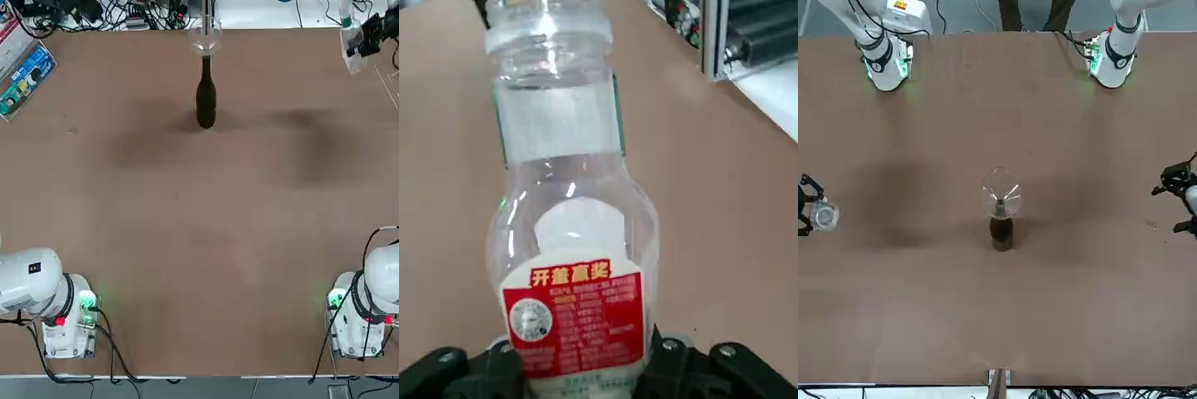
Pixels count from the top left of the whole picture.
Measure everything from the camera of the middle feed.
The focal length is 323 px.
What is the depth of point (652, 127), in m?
0.638
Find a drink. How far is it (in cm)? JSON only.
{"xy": [568, 223], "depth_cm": 9.5}
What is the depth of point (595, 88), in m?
0.099
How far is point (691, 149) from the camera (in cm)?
58.5
